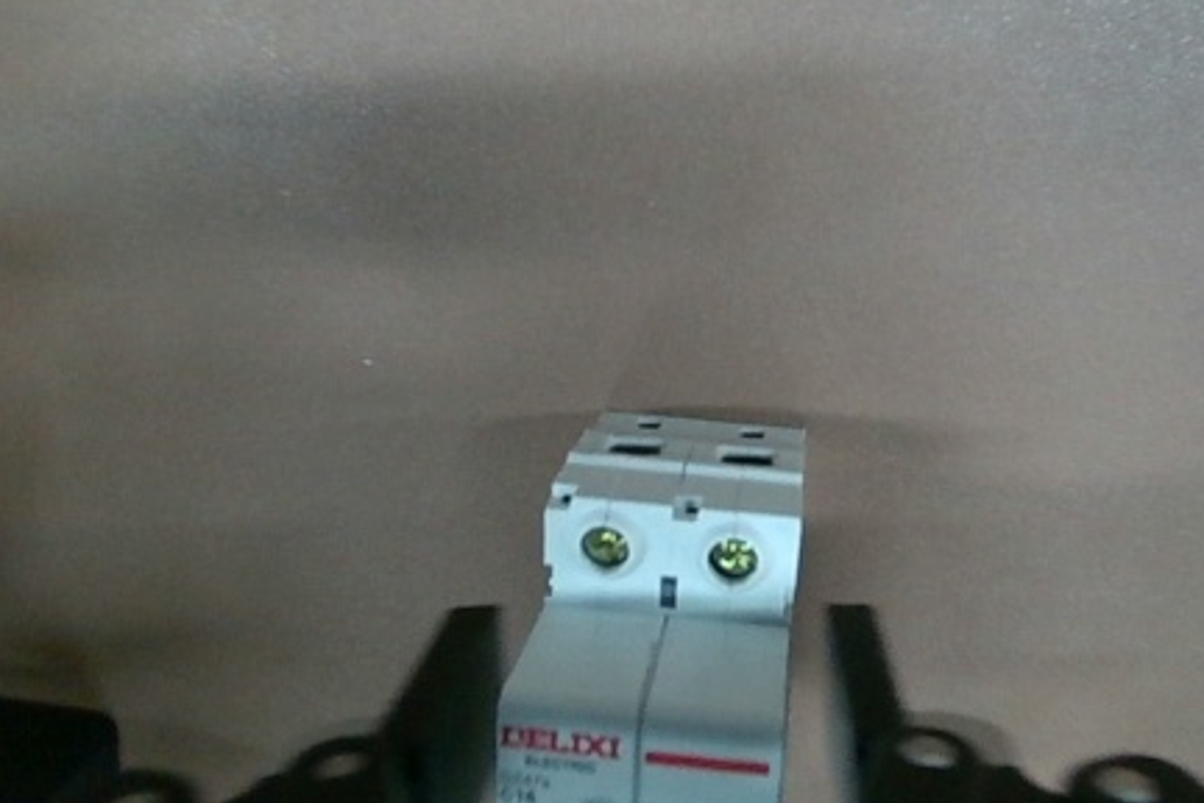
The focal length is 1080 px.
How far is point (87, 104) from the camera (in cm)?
18.7
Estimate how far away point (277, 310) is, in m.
0.19
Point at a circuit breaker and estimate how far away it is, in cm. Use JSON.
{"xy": [664, 709], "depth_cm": 13.2}
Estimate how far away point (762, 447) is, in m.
0.18
